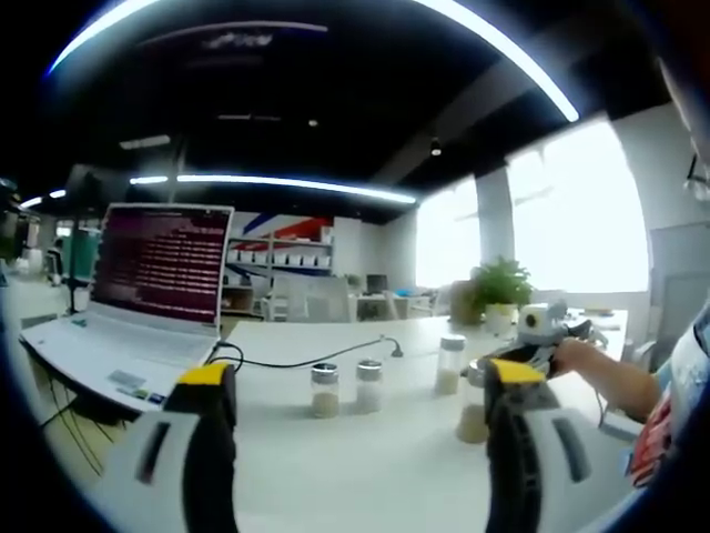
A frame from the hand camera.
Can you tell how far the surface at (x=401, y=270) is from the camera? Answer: By my estimate, the surface at (x=401, y=270) is 16.6 ft from the camera.
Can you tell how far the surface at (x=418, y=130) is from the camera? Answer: By my estimate, the surface at (x=418, y=130) is 7.8 ft from the camera.
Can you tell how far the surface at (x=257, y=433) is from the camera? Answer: By my estimate, the surface at (x=257, y=433) is 0.8 ft from the camera.
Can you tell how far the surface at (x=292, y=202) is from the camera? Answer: By my estimate, the surface at (x=292, y=202) is 17.0 ft from the camera.
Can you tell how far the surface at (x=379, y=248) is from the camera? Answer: By my estimate, the surface at (x=379, y=248) is 18.8 ft from the camera.
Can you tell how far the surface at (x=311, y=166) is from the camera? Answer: By my estimate, the surface at (x=311, y=166) is 11.3 ft from the camera.
